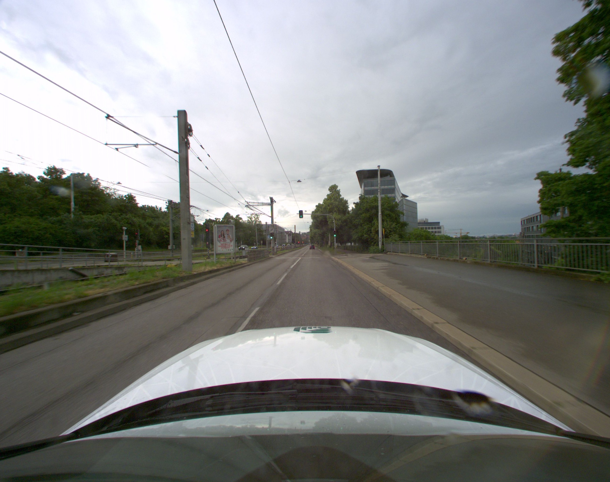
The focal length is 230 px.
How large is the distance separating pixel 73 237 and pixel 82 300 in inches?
1300

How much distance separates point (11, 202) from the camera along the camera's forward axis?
3333 cm

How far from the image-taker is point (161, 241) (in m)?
45.6

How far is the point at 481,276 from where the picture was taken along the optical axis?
8.67 m

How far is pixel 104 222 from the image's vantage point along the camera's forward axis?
31.1 m

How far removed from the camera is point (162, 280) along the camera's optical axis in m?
7.65

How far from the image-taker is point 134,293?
20.9 feet

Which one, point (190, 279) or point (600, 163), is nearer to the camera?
point (600, 163)

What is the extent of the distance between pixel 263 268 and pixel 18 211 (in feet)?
148

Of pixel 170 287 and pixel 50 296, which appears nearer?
pixel 50 296

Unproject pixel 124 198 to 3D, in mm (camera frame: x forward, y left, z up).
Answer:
(52029, 42162, 9352)

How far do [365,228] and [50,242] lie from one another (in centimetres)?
3743

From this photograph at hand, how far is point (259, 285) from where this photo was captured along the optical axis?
8362mm

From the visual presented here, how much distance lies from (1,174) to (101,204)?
1214 cm

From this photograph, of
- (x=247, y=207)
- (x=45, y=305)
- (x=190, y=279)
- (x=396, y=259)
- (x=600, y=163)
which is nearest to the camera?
(x=45, y=305)

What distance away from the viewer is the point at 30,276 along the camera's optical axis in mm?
8877

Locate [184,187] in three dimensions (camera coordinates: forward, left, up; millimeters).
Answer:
(10096, 5504, 2253)

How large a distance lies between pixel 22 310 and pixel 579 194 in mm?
14898

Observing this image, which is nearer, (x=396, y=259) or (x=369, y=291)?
(x=369, y=291)

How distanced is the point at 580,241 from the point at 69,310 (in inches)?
659

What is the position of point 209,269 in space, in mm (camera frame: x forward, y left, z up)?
(11367, 4964, -1450)

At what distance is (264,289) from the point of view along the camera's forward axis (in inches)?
293

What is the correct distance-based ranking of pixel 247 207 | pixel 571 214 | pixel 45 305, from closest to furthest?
pixel 45 305, pixel 571 214, pixel 247 207
